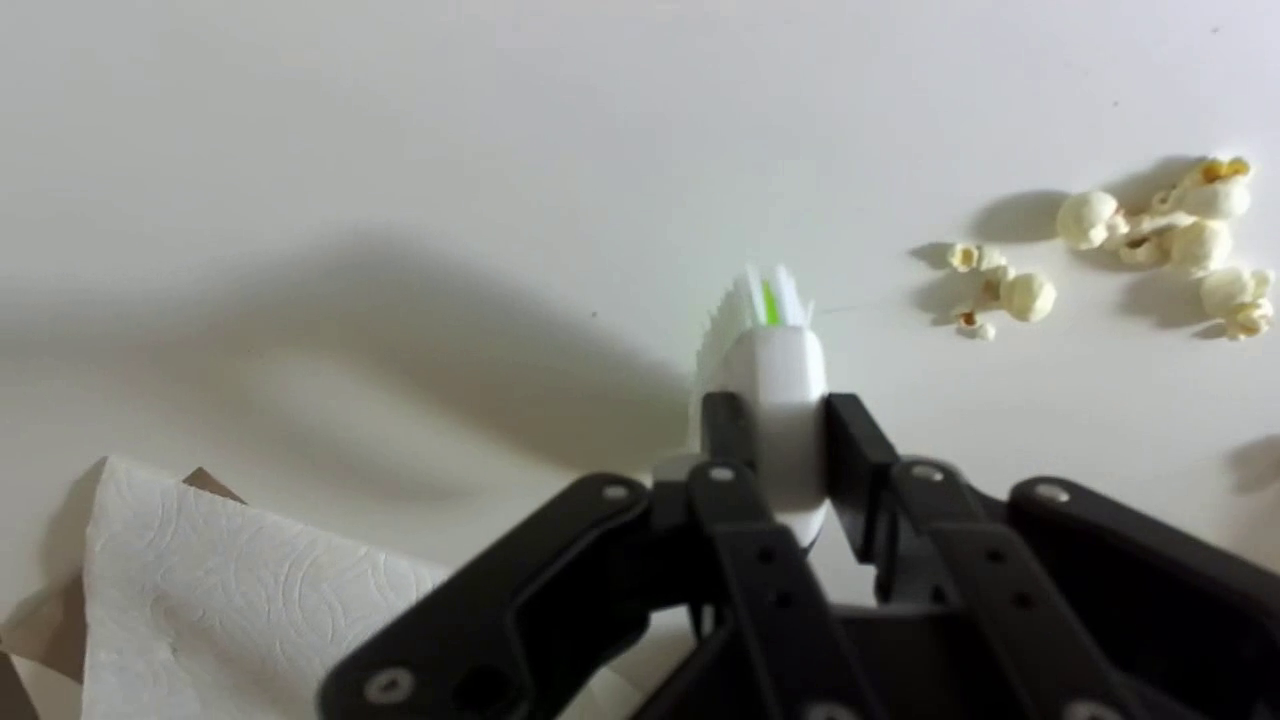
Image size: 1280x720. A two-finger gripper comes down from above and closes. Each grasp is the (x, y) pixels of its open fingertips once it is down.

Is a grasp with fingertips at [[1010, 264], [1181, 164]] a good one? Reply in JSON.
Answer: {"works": false, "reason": "slips"}

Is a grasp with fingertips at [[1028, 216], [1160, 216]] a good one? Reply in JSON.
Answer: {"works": false, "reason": "slips"}

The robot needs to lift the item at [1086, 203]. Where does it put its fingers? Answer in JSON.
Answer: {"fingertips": [[1081, 275], [1107, 152]]}

